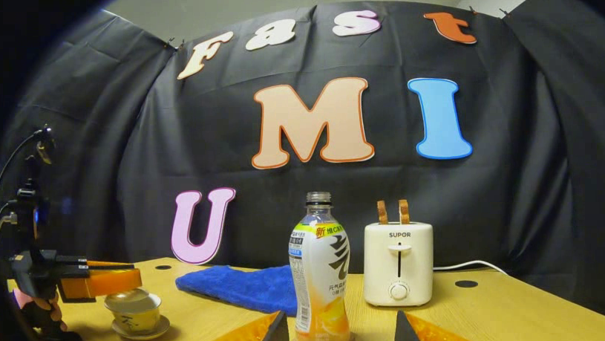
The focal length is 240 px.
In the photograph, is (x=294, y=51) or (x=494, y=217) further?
(x=294, y=51)

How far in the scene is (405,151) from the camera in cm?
71.9

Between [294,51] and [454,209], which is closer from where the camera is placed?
[454,209]

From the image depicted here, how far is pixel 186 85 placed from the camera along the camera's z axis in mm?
1020

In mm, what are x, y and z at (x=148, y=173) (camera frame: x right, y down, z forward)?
(-720, -26, 952)

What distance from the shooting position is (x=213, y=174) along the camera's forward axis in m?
0.931

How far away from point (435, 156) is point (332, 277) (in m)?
0.632

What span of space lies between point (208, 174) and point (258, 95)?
0.405m

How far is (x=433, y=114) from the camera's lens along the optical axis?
70.7cm

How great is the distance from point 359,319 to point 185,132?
1.028 meters

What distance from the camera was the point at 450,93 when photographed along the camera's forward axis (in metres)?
0.699

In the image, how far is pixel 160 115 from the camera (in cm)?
99.2

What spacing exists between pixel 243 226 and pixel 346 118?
580mm

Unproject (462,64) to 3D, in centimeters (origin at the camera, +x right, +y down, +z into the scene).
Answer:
(58.0, -52.0, 70.6)

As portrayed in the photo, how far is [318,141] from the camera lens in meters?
0.825

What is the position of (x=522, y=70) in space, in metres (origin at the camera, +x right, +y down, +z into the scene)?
(0.828, -0.543, 0.586)

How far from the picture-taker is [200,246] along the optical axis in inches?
33.93

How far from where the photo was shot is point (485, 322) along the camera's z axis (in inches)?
8.60

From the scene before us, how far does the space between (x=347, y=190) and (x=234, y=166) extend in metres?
0.448

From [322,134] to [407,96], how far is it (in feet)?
1.101
